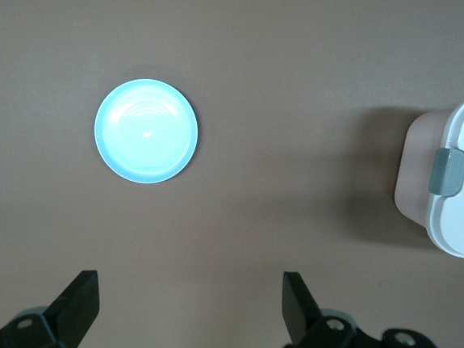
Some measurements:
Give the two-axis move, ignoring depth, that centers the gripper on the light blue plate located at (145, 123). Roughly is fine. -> Shift it 108 mm to the left and 113 mm up.
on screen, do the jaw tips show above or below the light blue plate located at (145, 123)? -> In the shot, the jaw tips are below the light blue plate located at (145, 123).
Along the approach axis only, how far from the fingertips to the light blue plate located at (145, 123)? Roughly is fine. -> Something like 419 mm.
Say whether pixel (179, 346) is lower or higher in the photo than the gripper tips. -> In the photo, pixel (179, 346) appears lower than the gripper tips.
